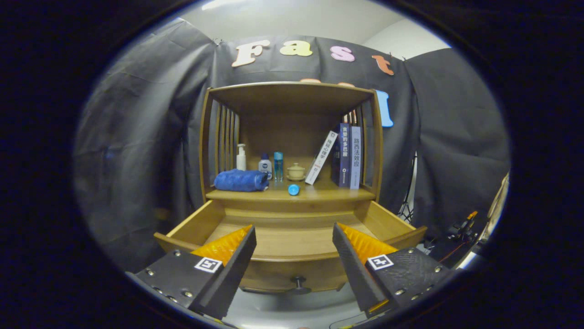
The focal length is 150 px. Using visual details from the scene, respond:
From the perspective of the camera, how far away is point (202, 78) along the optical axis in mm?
641

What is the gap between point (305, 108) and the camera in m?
0.622

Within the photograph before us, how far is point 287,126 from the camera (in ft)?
2.400

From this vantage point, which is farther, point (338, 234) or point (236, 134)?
point (236, 134)

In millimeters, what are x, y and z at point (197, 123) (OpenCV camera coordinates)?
(-569, -313, 689)

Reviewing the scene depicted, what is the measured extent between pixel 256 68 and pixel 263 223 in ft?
3.307

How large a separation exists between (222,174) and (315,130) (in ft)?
1.690

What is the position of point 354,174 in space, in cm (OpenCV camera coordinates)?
(21.0, 1.6, 50.6)

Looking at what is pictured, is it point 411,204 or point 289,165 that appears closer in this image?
point 289,165

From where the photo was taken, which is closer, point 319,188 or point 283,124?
point 319,188

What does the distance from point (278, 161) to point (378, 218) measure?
18.90 inches

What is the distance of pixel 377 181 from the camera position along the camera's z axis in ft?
1.351

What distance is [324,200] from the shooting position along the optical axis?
0.405 meters

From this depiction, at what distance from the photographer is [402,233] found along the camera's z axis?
0.250m

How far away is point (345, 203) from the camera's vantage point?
51.6 cm

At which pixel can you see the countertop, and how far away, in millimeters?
(273, 193), 454 millimeters

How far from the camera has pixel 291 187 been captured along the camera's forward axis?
432mm

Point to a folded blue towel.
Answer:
(241, 180)

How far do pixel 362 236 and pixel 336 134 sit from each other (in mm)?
524
